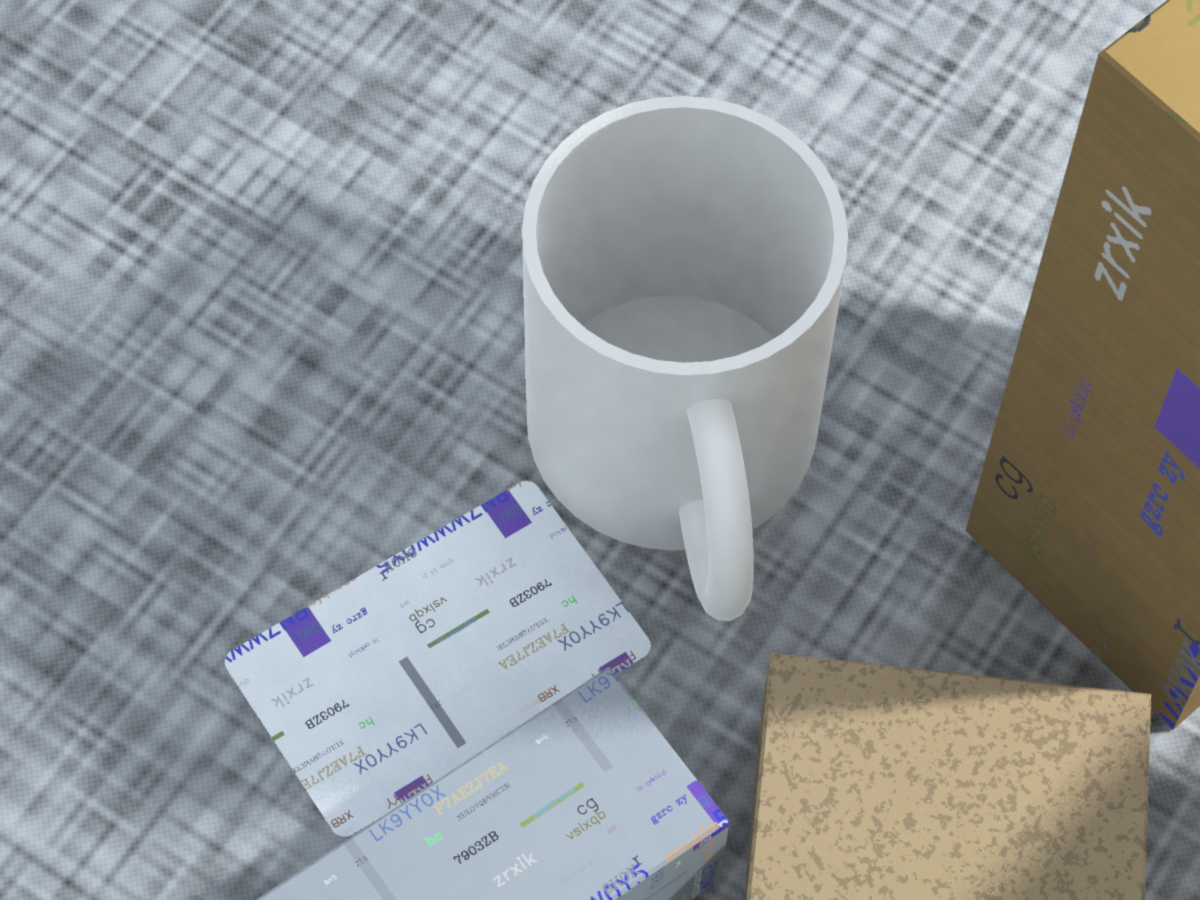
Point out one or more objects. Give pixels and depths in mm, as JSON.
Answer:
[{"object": "mug", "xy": [683, 282], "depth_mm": 721}]

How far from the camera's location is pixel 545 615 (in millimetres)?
691

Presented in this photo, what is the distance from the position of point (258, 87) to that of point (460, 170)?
0.191 ft

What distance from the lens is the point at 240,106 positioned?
0.76 m

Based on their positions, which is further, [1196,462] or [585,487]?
[585,487]

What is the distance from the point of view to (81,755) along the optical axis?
67.5 centimetres

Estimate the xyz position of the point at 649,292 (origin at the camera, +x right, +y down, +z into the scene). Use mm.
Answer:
(12, -39, 725)

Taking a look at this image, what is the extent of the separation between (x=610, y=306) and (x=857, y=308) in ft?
0.20

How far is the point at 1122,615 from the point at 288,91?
255mm

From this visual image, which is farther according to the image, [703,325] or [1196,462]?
[703,325]

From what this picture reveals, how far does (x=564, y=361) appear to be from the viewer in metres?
0.64

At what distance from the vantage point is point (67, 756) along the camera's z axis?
0.68 meters

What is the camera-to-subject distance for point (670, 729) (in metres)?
0.68

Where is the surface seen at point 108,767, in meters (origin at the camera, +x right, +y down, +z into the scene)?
(-0.112, 0.072, 0.673)

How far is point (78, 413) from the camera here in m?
0.71

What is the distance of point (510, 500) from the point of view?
70.5 centimetres

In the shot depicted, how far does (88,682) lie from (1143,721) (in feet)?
0.79

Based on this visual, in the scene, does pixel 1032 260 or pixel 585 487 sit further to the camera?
pixel 1032 260
